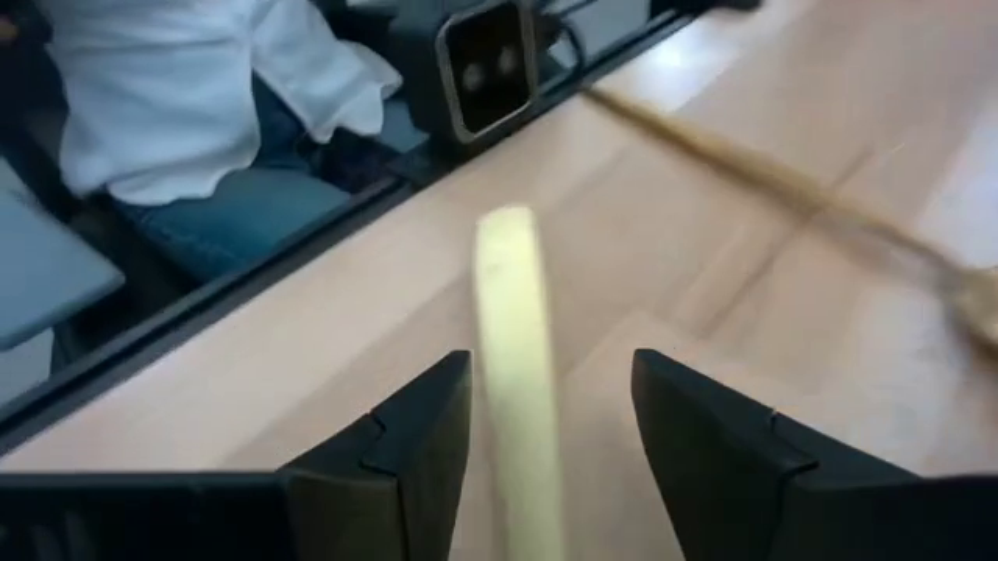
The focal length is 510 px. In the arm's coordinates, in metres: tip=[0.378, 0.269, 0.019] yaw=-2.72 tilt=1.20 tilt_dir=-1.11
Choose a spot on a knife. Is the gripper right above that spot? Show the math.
Knife: at (520, 374)
Where the gripper would land: (552, 406)
Error right in the image ≈ -0.007 m
Error up in the image ≈ 0.008 m
Image right, in the arm's axes = (cos(yaw), sin(yaw)) = (cos(-2.72), sin(-2.72)) = (-0.912, -0.409)
Image up, in the arm's axes = (-sin(yaw), cos(yaw)) = (0.409, -0.912)
Move = error right × image right + error up × image up = -0.007 × (-0.912, -0.409) + 0.008 × (0.409, -0.912) = (0.010, -0.004) m
New position = tip + move = (0.378, 0.269) + (0.010, -0.004) = (0.388, 0.265) m
Distance to move = √(0.010² + (-0.004)²) = 0.011 m
Lined up (within 0.02 m)? 0.011 < 0.02, so yes
